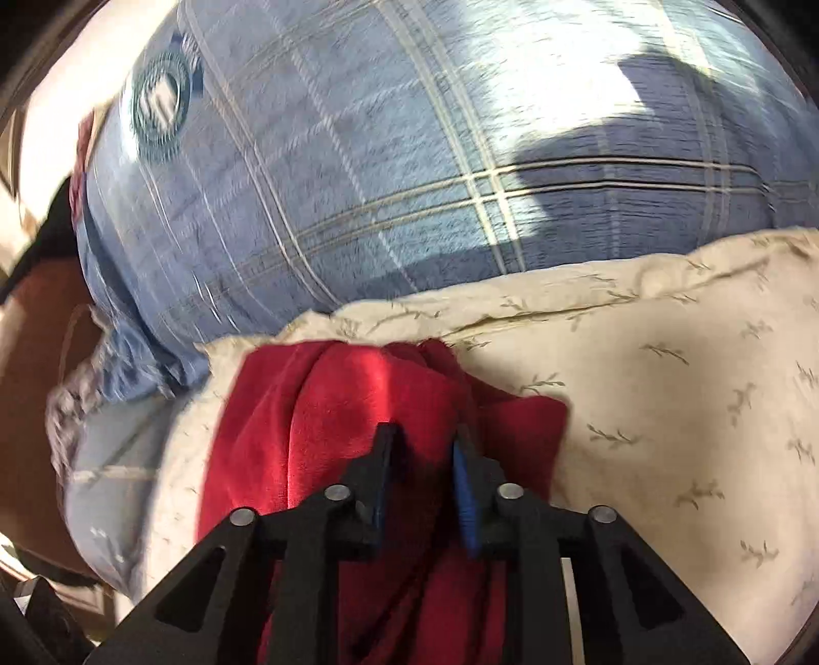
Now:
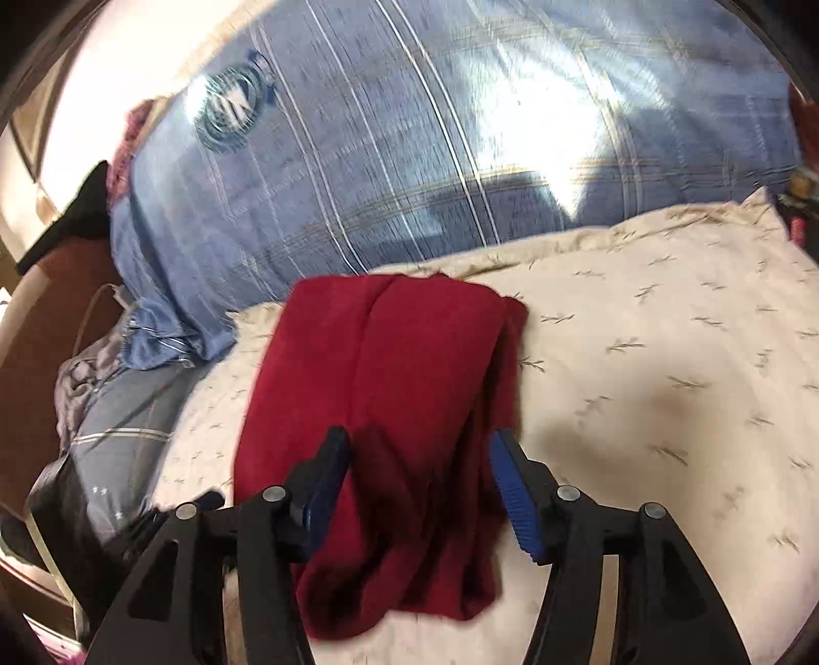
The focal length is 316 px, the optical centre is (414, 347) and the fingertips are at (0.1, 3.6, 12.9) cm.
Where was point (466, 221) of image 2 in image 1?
[475, 239]
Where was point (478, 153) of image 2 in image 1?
[492, 136]
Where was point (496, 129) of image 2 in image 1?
[522, 97]
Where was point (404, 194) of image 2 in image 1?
[380, 202]
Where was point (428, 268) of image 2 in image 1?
[421, 312]
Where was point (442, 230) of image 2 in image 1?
[440, 253]
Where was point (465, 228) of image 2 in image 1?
[474, 250]
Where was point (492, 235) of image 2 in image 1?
[515, 261]
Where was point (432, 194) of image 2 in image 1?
[422, 200]
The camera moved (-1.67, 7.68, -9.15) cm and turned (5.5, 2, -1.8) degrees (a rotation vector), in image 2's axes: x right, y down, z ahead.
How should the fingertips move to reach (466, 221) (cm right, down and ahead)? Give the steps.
Same point in image 1: (475, 239)
Lens distortion: too large to triangulate
Estimated depth ≈ 29.6 cm
Right of the camera ≈ 5.3 cm
Down from the camera ≈ -12.6 cm
From the fingertips = (right, down, depth) − fingertips = (5.3, -12.6, 29.6) − (0.1, 3.6, 12.9) = (5.2, -16.2, 16.7) cm
Between the fingers? no
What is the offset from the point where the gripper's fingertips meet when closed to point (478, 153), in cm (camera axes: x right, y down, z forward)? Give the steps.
Same point in image 1: (492, 136)
Lens distortion: too large to triangulate
Estimated depth ≈ 25.2 cm
Right of the camera ≈ 6.1 cm
Down from the camera ≈ -18.2 cm
From the fingertips = (right, down, depth) − fingertips = (6.1, -18.2, 25.2) − (0.1, 3.6, 12.9) = (6.0, -21.8, 12.3) cm
Between the fingers? no
